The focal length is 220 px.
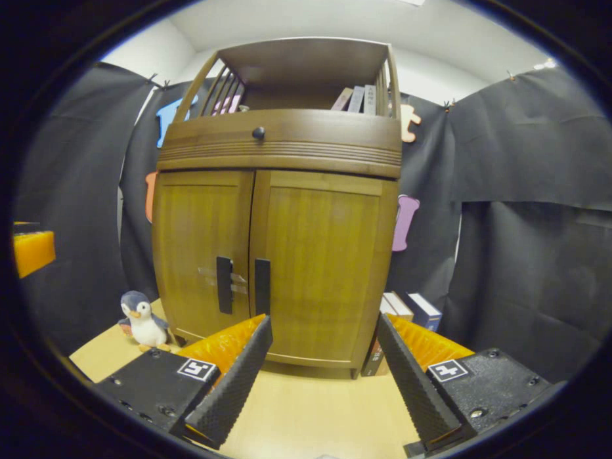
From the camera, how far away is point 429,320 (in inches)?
15.57

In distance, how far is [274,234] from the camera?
0.403 meters

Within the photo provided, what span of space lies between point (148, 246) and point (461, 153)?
172.6cm

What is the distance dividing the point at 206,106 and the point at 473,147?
1.184m

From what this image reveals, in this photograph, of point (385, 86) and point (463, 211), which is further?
point (463, 211)

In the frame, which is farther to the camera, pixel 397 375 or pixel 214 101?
pixel 214 101

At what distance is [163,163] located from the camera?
396 millimetres

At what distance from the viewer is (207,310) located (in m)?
0.446

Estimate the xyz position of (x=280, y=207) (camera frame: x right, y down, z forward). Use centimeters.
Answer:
(-5.0, -4.7, 39.5)

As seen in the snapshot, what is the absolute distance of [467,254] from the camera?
81.4 centimetres

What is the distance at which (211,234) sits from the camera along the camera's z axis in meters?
0.418

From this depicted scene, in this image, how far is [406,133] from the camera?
35.35 inches

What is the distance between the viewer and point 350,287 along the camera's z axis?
397mm

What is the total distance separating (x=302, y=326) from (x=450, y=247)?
944mm

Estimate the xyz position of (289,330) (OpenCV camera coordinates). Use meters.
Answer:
(-0.042, 0.263, 0.431)

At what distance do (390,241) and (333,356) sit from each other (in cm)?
35.2

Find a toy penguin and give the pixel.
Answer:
[142, 320]
